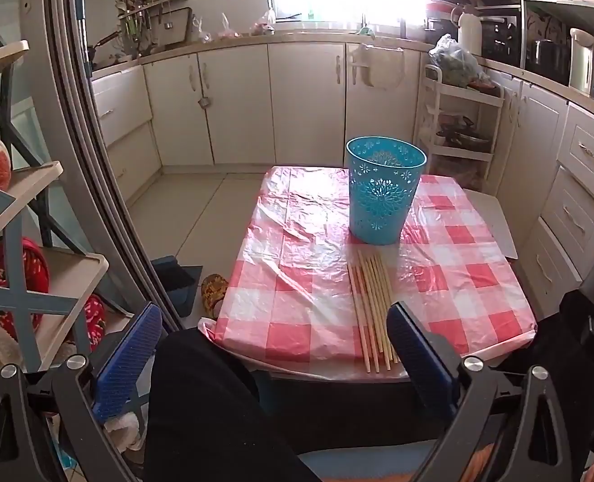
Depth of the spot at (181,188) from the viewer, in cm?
146.9 cm.
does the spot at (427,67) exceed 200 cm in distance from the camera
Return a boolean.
False
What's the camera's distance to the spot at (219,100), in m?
1.269 m.
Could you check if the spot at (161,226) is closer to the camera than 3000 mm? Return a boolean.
True
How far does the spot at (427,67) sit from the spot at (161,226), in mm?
1458 mm.
